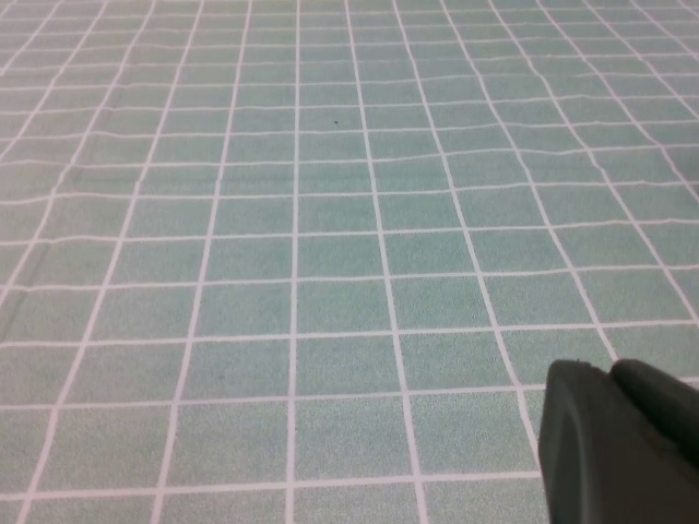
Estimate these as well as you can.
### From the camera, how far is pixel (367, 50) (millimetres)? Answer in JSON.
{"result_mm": 541}

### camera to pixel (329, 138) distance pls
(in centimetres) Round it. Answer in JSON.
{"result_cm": 44}

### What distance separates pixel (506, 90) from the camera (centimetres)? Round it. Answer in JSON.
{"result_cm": 49}

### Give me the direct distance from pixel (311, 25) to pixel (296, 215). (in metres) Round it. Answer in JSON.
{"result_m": 0.28}

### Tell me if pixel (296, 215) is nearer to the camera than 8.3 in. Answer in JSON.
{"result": false}

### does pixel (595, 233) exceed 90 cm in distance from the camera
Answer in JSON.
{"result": false}

